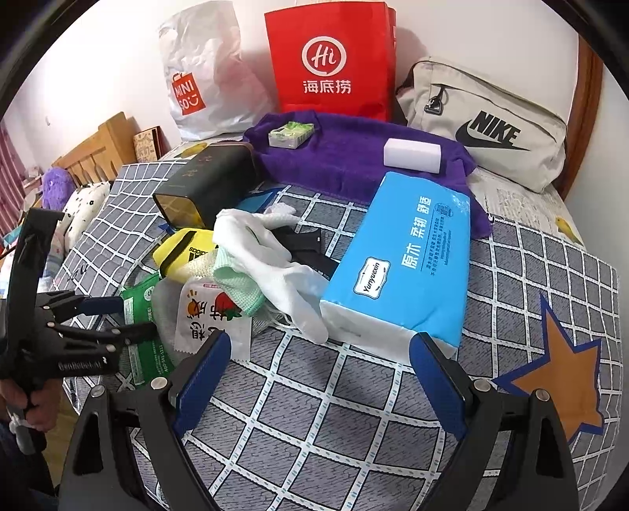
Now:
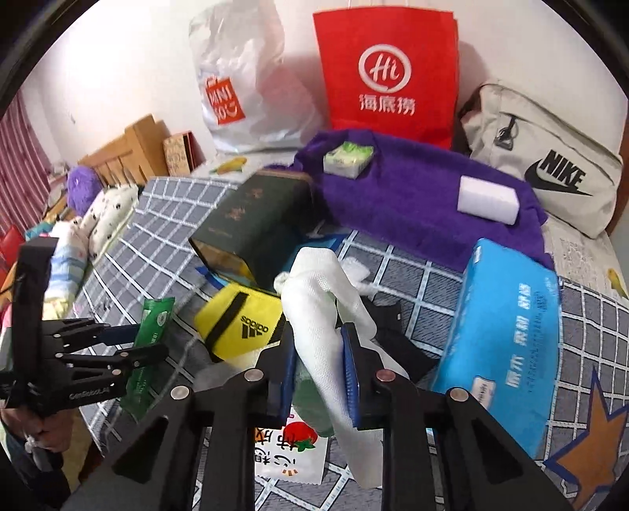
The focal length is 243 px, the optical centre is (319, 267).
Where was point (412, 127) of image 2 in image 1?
[350, 105]
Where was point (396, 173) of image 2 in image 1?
[333, 143]
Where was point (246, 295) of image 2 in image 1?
[194, 232]
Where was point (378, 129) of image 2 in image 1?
[320, 109]
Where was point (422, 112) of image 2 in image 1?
[357, 90]
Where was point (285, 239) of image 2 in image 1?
[229, 192]
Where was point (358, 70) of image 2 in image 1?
[301, 59]
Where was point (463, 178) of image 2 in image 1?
[390, 139]
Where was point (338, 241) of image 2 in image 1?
[274, 193]
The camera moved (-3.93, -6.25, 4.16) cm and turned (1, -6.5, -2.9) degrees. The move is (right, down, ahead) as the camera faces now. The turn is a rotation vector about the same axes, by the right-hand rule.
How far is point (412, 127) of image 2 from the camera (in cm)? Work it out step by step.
Match in image 1: (350, 105)
Lens distortion: too large to triangulate
Depth by eye ≈ 33.2 cm
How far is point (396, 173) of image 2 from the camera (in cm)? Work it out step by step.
Match in image 1: (333, 143)
Lens distortion: too large to triangulate
Depth by eye ≈ 33.0 cm
